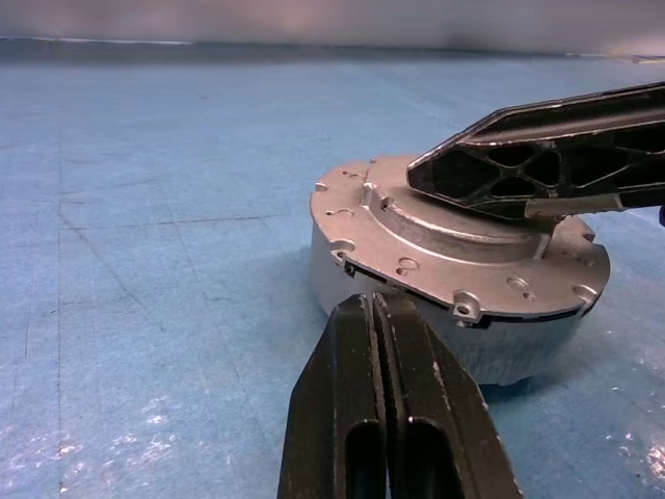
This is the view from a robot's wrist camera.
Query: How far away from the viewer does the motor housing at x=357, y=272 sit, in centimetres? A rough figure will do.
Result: Estimated at 11 centimeters.
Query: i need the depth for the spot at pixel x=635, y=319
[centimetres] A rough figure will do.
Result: It's roughly 17 centimeters from the lens.
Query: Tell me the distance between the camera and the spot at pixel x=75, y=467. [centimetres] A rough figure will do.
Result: It's 10 centimeters away.
